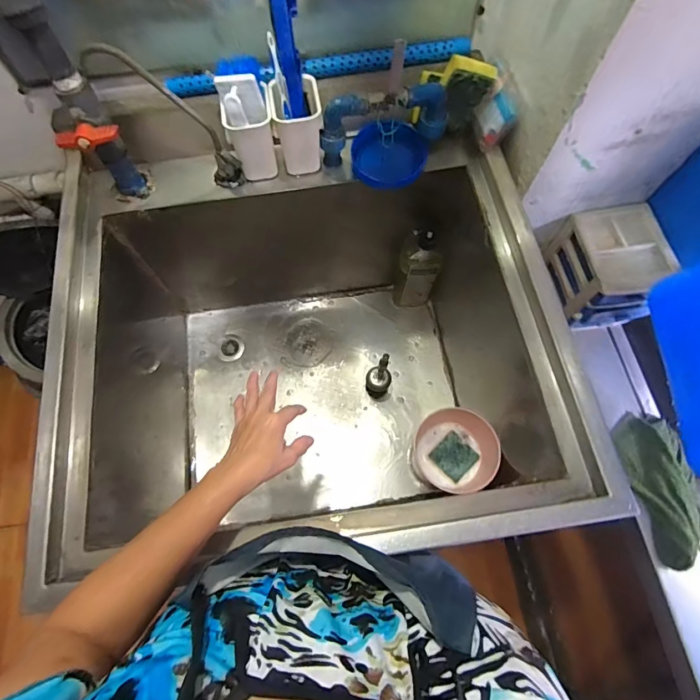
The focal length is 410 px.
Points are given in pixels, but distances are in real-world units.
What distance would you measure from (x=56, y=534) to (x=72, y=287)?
355 mm

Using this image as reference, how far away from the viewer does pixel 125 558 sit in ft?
1.245

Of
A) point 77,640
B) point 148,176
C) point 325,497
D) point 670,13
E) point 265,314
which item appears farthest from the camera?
point 265,314

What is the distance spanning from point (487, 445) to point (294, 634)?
2.032ft

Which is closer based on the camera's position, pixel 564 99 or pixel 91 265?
pixel 564 99

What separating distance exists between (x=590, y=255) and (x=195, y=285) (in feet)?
2.883

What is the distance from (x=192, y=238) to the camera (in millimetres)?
992

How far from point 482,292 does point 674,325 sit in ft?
1.252

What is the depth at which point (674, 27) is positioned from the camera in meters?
0.472

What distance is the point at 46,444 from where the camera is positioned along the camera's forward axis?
525 millimetres

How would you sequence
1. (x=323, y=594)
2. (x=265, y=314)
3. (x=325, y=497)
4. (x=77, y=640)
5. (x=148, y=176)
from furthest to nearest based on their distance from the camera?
(x=265, y=314)
(x=325, y=497)
(x=148, y=176)
(x=77, y=640)
(x=323, y=594)

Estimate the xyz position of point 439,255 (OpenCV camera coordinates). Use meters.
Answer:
(0.191, -0.203, 0.902)

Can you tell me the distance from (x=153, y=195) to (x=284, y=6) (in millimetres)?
352

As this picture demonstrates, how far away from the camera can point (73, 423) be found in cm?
55.7

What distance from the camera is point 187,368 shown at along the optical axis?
39.81 inches

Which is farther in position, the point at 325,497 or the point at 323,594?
the point at 325,497

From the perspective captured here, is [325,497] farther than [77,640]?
Yes

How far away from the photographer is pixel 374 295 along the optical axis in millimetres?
1083

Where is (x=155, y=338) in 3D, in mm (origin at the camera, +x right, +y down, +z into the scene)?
(-483, -28, 1003)

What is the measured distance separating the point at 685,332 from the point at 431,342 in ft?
1.656

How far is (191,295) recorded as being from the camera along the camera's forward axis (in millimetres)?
1067

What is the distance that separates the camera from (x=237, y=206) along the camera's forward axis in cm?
100.3

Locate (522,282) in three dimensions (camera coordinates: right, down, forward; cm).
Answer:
(25.9, -10.1, 63.7)
